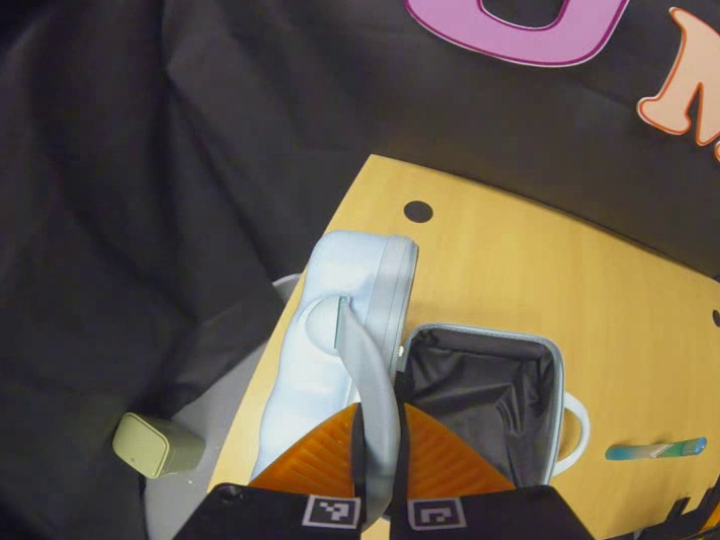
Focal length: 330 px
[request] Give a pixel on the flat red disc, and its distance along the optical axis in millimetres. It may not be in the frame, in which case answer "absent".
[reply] absent
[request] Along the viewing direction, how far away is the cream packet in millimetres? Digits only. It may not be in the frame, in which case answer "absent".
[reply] absent
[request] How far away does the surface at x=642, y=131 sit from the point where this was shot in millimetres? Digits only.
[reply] 307
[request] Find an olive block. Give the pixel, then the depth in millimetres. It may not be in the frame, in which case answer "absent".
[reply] x=157, y=444, 671 millimetres
